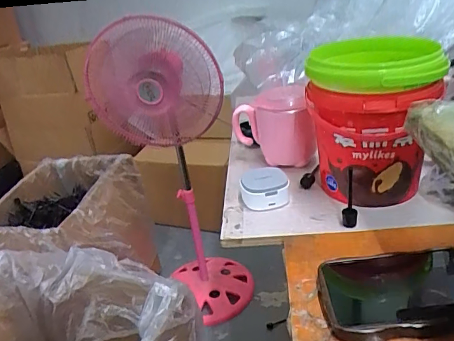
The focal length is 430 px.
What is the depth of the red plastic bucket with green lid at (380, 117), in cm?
46.4
